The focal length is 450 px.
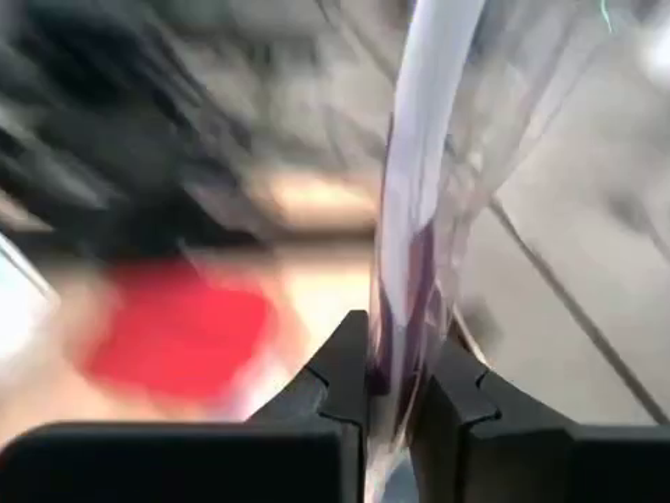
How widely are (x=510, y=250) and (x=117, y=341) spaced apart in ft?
6.858

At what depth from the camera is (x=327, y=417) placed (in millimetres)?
60

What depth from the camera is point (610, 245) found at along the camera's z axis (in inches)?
99.11

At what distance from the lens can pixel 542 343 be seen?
1.852m

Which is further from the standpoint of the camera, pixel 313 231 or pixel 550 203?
pixel 550 203

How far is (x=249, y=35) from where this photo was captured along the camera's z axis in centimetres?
87.2

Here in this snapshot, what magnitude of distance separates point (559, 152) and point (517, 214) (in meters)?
1.067

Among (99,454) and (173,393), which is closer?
(99,454)

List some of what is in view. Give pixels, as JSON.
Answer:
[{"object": "pink-purple toothbrush", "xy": [404, 238]}, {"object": "purple stretch", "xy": [394, 330]}]

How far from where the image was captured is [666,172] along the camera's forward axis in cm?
344.5

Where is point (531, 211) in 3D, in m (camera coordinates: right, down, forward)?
(1.117, -0.226, 2.560)

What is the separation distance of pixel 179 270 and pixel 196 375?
15.2 cm

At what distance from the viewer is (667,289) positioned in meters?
2.348

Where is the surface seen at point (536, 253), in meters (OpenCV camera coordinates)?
(1.026, 0.011, 2.284)

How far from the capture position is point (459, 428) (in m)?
0.059

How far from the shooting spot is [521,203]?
259.6cm

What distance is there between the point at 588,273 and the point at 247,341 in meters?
2.241

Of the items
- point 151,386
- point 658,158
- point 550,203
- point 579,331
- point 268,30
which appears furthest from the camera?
point 658,158
